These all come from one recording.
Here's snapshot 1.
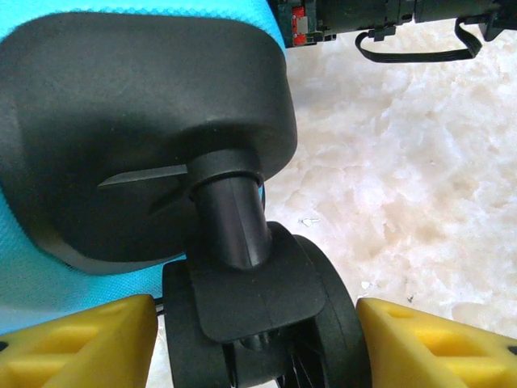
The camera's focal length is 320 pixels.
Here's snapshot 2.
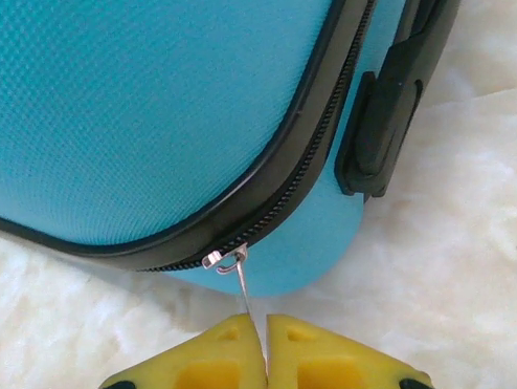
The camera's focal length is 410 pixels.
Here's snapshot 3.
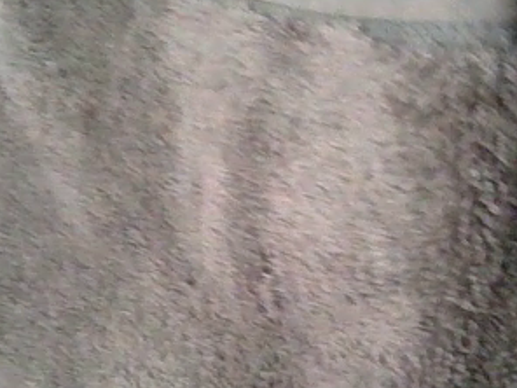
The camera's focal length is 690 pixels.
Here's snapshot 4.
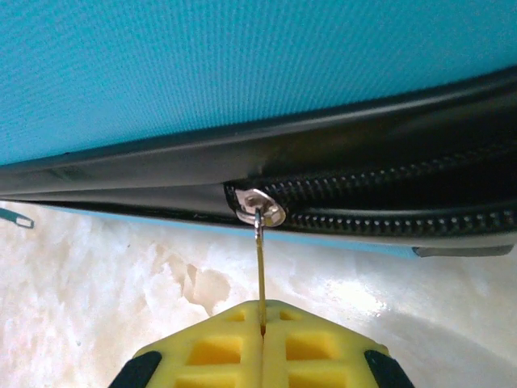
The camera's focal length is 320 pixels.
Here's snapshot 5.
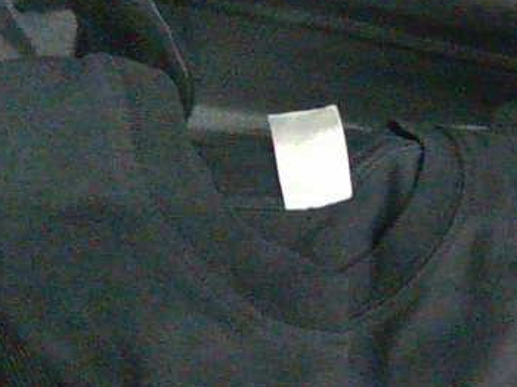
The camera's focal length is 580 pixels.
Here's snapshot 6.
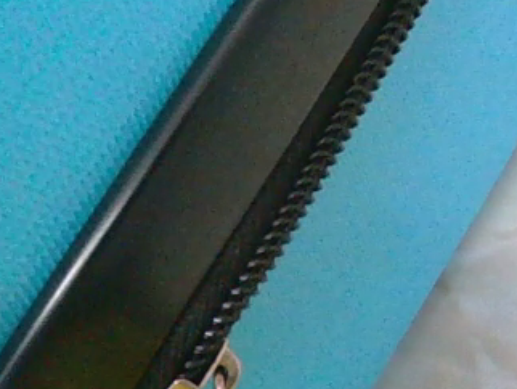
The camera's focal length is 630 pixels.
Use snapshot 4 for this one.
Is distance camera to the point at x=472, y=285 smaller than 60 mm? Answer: nope
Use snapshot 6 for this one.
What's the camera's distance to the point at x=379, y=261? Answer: The depth is 122 mm.
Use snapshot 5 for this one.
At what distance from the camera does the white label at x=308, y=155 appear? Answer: Somewhere near 236 mm.
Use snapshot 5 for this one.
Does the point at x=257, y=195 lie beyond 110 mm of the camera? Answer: yep
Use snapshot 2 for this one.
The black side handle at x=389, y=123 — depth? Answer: Maybe 124 mm.
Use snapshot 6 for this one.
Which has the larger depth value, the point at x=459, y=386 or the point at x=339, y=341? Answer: The point at x=459, y=386 is the farther one.
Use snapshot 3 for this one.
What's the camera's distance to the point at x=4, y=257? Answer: Somewhere near 239 mm.
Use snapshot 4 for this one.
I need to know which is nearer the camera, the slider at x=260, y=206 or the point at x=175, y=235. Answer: The closer one is the slider at x=260, y=206.
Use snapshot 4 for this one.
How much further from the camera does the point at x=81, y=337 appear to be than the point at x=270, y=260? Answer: About 63 mm further away.
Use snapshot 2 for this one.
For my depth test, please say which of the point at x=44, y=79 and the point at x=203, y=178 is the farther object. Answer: That would be the point at x=203, y=178.
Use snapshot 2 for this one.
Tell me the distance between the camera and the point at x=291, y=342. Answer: The depth is 78 mm.
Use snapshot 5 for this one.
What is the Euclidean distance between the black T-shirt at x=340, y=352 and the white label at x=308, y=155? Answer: I'd say 80 mm.
